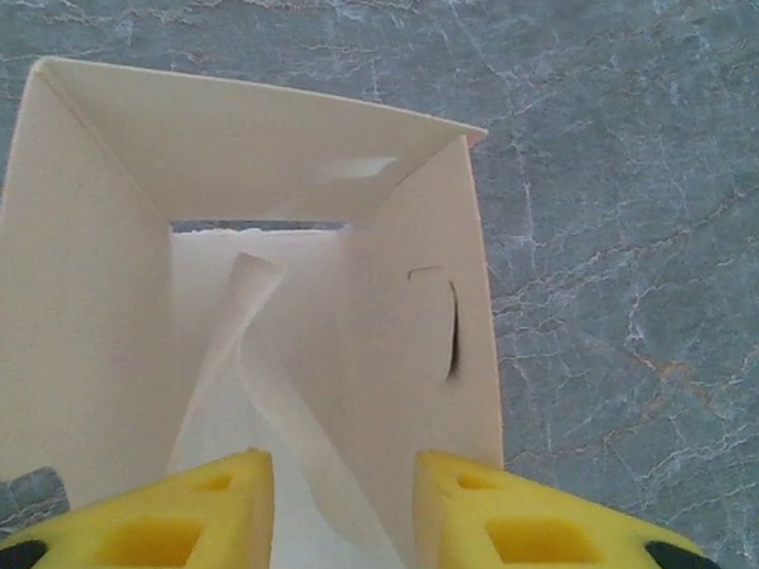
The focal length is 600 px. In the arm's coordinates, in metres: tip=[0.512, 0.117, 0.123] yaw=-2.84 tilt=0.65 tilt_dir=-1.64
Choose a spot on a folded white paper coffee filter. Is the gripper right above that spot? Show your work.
Folded white paper coffee filter: pixel (250, 338)
Where the gripper would land: (262, 409)
Gap right in the picture ≈ -0.005 m
Gap up in the picture ≈ 0.022 m
Picture right, in the arm's axes = (cos(yaw), sin(yaw)) = (cos(-2.84), sin(-2.84)) = (-0.955, -0.297)
Picture up, in the arm's axes = (-sin(yaw), cos(yaw)) = (0.297, -0.955)
Move = gap right * picture right + gap up * picture up = -0.005 * (-0.955, -0.297) + 0.022 * (0.297, -0.955) = (0.011, -0.020) m
New position = tip + move = (0.512, 0.117) + (0.011, -0.020) = (0.523, 0.097) m
Distance to move = sqrt(0.011^2 + (-0.020)^2) = 0.023 m
Lined up (within 0.02 m)? 0.023 >= 0.02, so no
